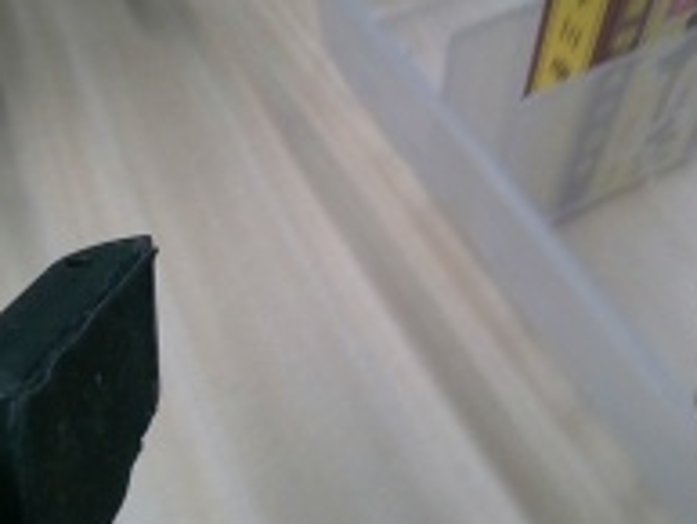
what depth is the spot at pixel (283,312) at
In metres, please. about 0.219 m
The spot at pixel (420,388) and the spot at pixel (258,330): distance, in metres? about 0.047 m
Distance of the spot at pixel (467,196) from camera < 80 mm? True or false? false
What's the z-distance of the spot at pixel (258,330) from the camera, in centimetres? about 21.6 cm
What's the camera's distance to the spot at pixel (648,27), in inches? about 6.9 in
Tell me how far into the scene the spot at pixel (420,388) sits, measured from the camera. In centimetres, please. about 20.6 cm
